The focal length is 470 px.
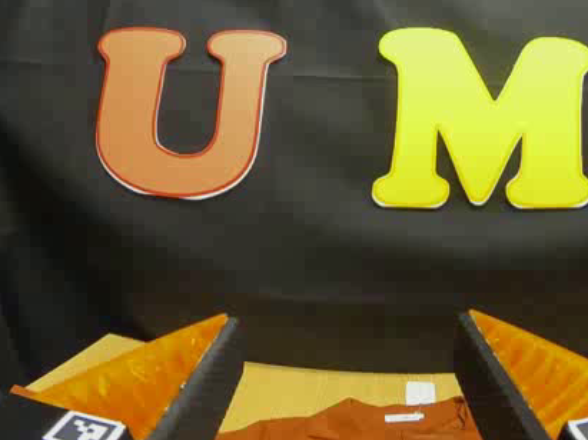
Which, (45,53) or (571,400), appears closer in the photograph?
(571,400)

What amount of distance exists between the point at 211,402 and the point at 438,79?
623 mm

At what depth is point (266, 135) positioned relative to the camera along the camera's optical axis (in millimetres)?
666

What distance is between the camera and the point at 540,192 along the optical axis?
0.628m

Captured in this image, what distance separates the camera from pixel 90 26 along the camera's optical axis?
2.193ft

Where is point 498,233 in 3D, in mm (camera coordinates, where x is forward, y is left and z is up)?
(648, -307, -33)

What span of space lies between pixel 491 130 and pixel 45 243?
789mm

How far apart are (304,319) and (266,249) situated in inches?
5.72

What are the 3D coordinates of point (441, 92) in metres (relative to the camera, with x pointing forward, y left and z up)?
(0.621, -0.216, 0.210)

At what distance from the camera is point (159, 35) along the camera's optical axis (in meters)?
0.658

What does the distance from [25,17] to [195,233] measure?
0.553 metres

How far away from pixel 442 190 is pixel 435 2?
0.334 metres

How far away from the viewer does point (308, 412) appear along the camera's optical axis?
2.147ft

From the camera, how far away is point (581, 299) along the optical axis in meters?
0.663

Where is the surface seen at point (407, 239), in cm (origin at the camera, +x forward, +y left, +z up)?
(66.8, -16.6, -3.6)

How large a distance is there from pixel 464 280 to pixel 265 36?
20.83 inches

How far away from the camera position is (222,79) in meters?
0.660

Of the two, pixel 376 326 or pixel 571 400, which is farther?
pixel 376 326

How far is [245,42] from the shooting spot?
2.124 feet

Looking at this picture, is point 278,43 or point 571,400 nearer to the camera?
point 571,400

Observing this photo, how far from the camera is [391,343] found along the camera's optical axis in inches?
28.59
